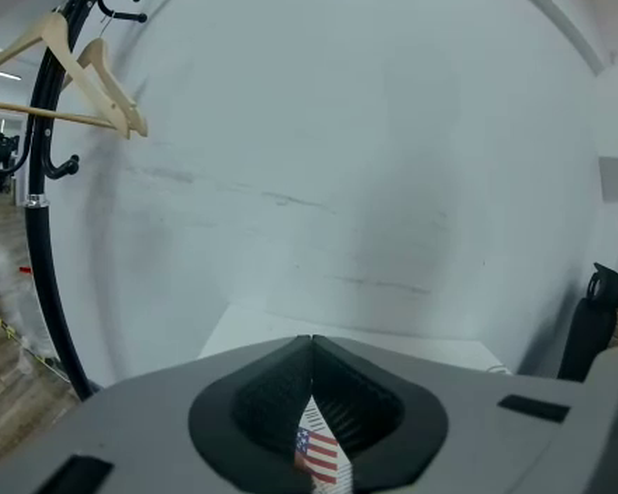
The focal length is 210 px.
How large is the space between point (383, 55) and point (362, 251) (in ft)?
1.518

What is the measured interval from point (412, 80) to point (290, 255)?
499mm

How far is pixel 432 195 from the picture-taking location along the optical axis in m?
0.449

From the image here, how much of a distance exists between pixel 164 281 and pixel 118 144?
371 millimetres

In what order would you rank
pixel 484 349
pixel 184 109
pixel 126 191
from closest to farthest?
pixel 184 109 → pixel 126 191 → pixel 484 349

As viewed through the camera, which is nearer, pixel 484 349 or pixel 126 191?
pixel 126 191

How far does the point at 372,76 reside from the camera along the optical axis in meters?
0.372

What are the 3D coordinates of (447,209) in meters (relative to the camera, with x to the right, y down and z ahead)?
(0.341, -0.089, 0.460)

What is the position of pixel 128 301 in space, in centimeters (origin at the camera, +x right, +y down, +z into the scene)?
(-52.3, 16.8, 50.2)

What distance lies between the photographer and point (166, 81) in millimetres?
354

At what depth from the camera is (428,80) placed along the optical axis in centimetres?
37.4

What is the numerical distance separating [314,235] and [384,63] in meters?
0.431

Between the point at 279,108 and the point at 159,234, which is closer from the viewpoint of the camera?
the point at 279,108

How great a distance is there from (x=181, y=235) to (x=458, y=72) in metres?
0.803

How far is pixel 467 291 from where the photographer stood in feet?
1.730

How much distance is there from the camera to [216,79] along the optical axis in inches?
14.26

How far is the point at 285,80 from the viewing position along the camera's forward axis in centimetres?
37.1

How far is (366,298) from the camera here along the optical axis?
512 mm

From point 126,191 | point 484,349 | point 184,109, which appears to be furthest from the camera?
point 484,349

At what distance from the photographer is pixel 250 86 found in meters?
0.372

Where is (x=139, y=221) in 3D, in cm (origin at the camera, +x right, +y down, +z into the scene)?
(-42.1, -5.6, 44.2)

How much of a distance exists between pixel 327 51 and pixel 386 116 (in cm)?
19.9

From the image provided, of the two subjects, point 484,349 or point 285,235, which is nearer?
point 285,235
